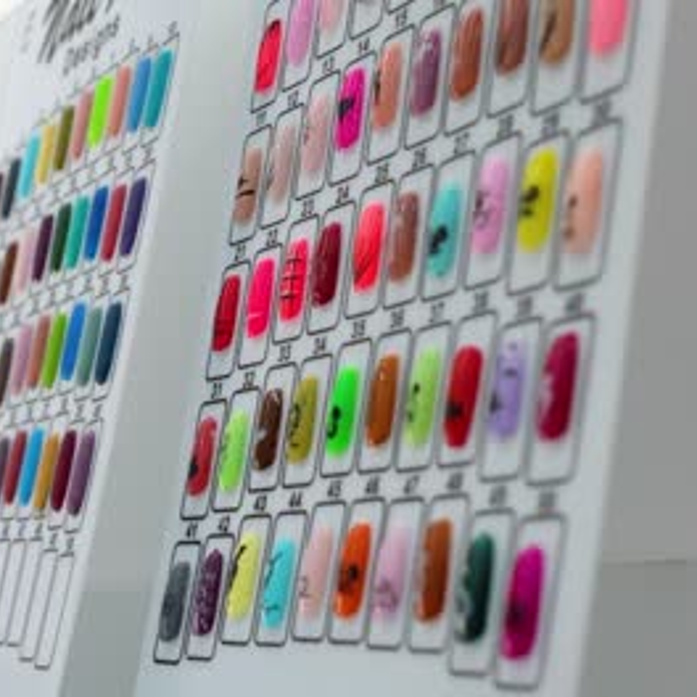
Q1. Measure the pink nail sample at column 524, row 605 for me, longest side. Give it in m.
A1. 0.025 m.

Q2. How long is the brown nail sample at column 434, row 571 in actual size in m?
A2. 0.025 m.

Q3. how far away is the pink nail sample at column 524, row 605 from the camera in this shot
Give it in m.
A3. 0.647 m.

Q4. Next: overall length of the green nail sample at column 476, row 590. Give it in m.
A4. 0.025 m.

